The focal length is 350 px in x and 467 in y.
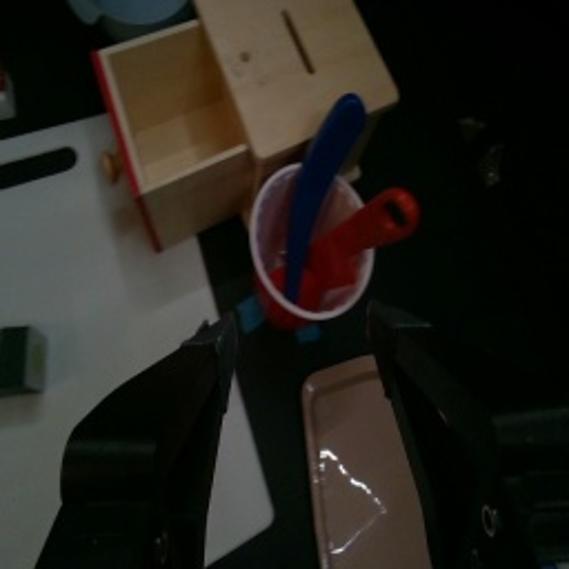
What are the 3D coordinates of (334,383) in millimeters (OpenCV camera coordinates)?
(47, 72, 340)

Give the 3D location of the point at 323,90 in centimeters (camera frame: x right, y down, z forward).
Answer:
(3.1, -12.5, 29.6)

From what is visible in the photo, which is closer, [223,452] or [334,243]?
[334,243]

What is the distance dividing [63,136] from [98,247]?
0.347ft

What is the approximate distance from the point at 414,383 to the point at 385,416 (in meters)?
0.259

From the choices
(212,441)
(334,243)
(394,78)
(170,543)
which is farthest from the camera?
(394,78)

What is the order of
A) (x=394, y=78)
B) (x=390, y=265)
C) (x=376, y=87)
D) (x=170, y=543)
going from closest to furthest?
(x=170, y=543), (x=376, y=87), (x=390, y=265), (x=394, y=78)

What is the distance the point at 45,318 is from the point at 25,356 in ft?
0.162

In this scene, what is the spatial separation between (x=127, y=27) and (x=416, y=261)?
372 mm

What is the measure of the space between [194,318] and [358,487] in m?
0.198

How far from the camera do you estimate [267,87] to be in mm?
288

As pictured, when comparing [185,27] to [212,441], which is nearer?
[212,441]

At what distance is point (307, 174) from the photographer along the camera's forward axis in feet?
0.883

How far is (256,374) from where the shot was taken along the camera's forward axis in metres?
0.337

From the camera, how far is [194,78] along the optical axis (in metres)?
0.362

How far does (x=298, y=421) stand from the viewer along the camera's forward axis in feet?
1.093

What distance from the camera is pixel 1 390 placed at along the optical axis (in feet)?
0.883

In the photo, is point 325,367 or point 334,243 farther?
point 325,367

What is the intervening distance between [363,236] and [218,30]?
0.188m

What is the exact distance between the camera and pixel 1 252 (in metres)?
0.323

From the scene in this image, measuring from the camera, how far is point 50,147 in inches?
14.07

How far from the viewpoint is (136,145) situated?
373 millimetres

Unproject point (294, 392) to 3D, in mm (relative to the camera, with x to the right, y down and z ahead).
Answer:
(7, 78, 339)
